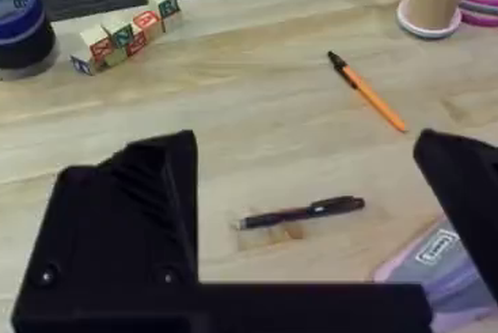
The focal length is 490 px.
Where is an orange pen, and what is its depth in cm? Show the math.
Pixel: (341, 67)
Opposite edges: (327, 53), (405, 131)
Apparent span = sqrt((405 - 327)**2 + (131 - 53)**2) = 110 px
Actual span ~ 14.2 cm
Distance from the camera = focal length * actual span / apparent span = 490 * 14.2 / 110 = 63.3 cm
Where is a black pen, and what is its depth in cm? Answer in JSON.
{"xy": [335, 205], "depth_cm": 52.4}
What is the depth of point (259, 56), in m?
0.670
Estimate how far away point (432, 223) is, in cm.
50.8
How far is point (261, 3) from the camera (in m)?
0.732
